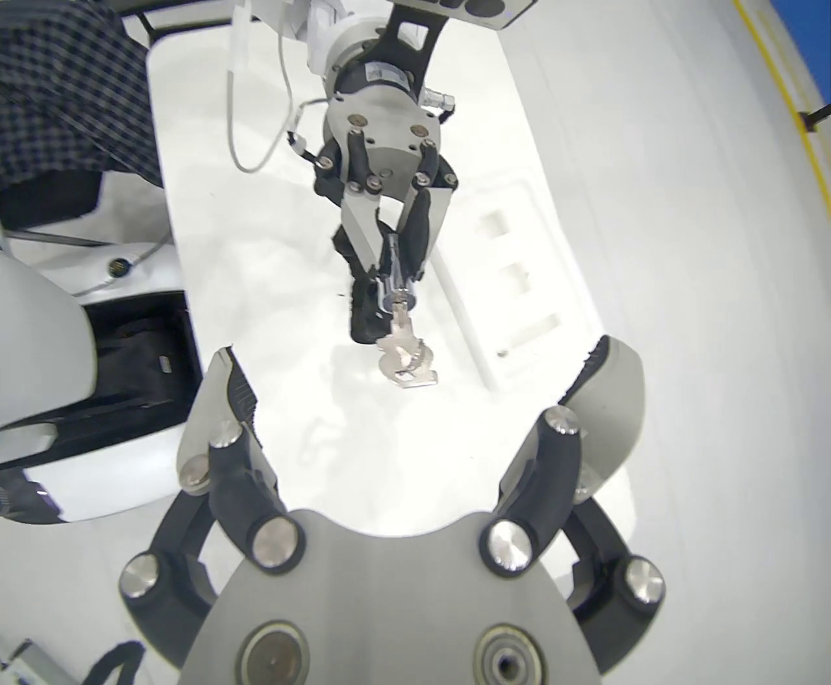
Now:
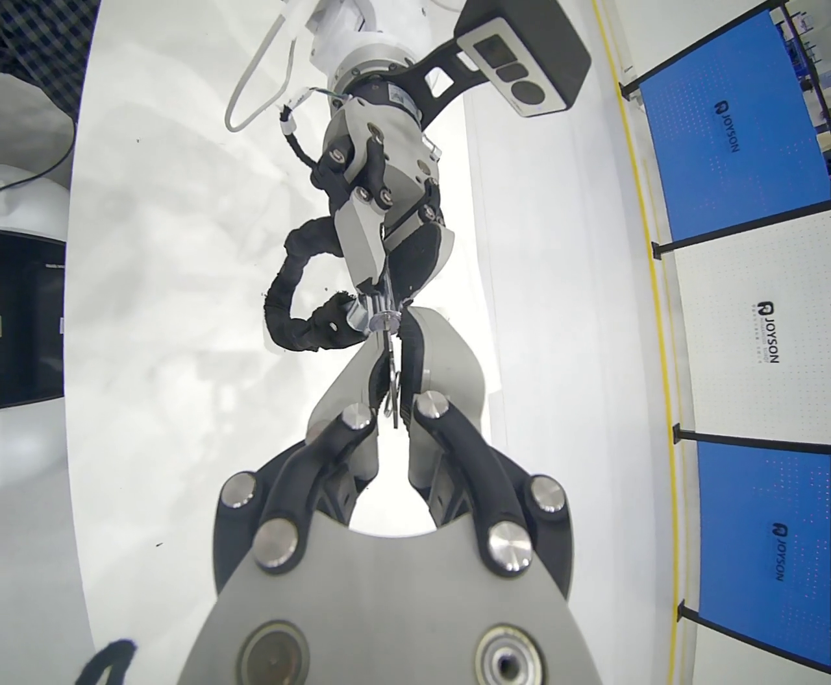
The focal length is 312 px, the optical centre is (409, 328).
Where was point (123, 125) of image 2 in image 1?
[198, 185]
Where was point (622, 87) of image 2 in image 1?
out of view
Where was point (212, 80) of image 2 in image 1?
[252, 123]
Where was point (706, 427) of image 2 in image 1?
out of view
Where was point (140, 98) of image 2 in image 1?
[204, 157]
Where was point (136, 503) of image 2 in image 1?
[280, 486]
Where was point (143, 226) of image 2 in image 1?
[235, 263]
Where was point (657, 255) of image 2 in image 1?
[810, 127]
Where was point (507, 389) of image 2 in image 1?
[636, 336]
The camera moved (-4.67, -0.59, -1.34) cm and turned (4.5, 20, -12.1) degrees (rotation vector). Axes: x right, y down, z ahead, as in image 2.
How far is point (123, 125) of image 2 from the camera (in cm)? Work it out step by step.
Same point in image 1: (198, 185)
Lens distortion: too large to triangulate
Depth ≈ 34.5 cm
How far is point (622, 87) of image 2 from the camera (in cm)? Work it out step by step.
Same point in image 1: out of view, so can't triangulate
Depth ≈ 235.1 cm
